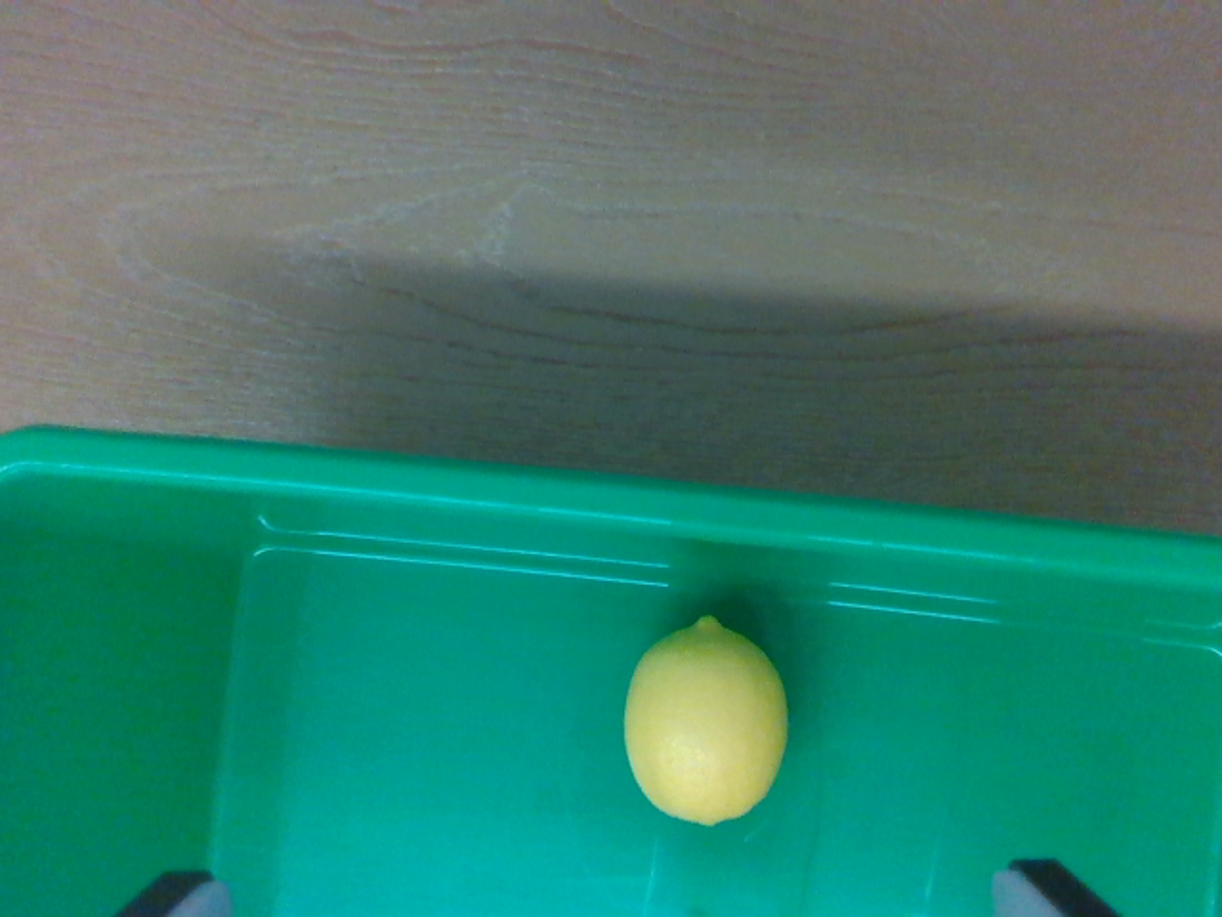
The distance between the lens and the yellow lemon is 36 cm.
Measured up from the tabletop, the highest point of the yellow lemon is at 6 cm.
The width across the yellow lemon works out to 5 cm.
